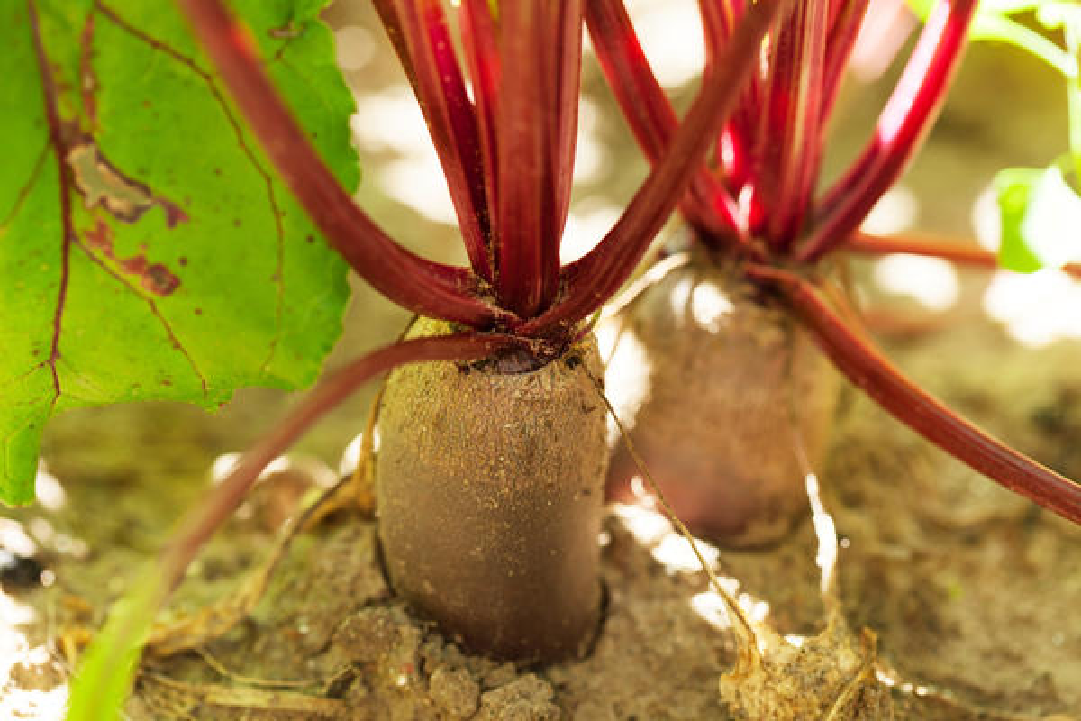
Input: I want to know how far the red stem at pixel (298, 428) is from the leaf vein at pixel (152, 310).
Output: 6.3 cm
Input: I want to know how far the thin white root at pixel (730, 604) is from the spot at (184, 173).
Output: 15.9 cm
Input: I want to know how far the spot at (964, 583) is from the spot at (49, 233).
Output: 27.5 cm
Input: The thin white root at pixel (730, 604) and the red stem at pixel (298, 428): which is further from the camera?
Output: the thin white root
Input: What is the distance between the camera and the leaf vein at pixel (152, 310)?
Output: 34.4 cm
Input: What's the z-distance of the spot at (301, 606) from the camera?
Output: 40.1 cm
